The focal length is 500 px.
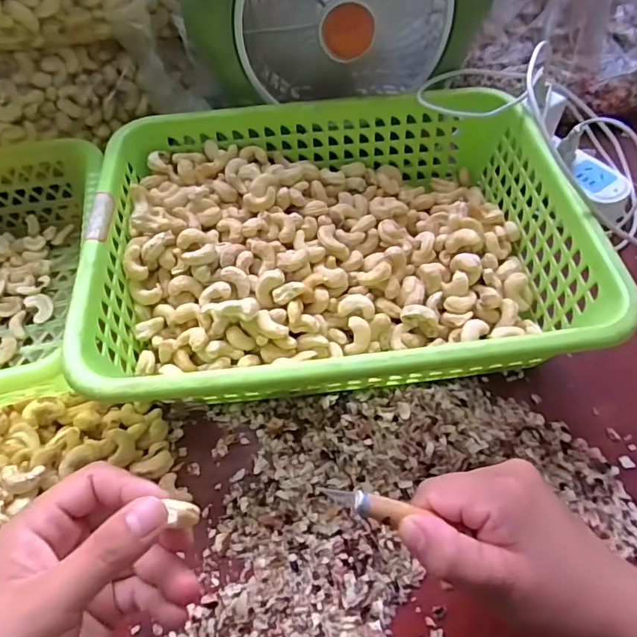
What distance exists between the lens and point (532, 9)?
0.531 meters

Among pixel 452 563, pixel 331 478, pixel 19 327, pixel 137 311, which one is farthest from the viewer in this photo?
pixel 19 327

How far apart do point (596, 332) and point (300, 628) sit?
0.238m

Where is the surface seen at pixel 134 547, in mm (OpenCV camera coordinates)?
(-75, 93, 213)

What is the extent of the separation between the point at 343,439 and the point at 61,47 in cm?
40.0

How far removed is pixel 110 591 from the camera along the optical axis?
24.5 cm

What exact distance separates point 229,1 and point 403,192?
0.216 meters

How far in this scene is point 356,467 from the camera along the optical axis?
1.088ft

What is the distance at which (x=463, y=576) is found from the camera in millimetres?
219

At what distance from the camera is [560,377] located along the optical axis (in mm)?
389

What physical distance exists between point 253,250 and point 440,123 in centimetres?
22.0

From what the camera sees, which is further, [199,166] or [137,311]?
[199,166]

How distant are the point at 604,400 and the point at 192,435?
301 millimetres

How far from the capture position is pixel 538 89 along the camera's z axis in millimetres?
425

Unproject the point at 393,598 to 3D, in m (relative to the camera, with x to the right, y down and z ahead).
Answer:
(0.043, 0.160, 0.305)

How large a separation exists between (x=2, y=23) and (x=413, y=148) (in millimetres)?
355

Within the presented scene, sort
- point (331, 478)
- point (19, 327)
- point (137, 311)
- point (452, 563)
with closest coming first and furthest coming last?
1. point (452, 563)
2. point (331, 478)
3. point (137, 311)
4. point (19, 327)

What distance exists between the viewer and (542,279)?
1.273 ft

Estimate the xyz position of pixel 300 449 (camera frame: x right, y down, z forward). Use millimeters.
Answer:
(-13, 90, 356)

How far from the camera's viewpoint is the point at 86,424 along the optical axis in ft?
1.148

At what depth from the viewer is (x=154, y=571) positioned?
9.28 inches

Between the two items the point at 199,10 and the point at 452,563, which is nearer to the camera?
the point at 452,563

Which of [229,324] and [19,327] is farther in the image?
[19,327]
